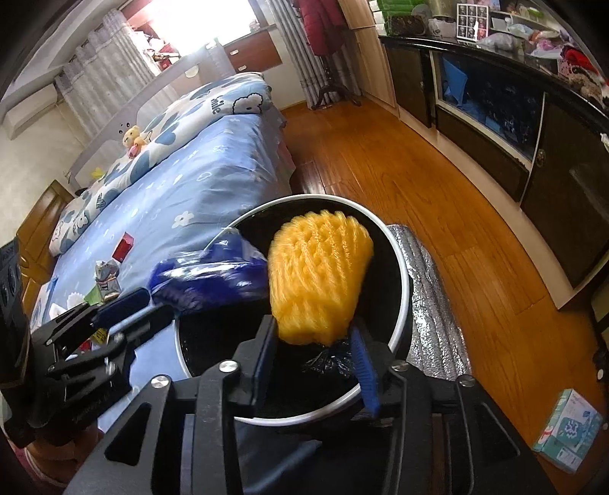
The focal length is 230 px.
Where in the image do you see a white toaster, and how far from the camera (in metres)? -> This photo doesn't show any white toaster.
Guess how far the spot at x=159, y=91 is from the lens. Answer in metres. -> 0.979m
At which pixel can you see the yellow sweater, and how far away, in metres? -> I don't see any yellow sweater in this image.
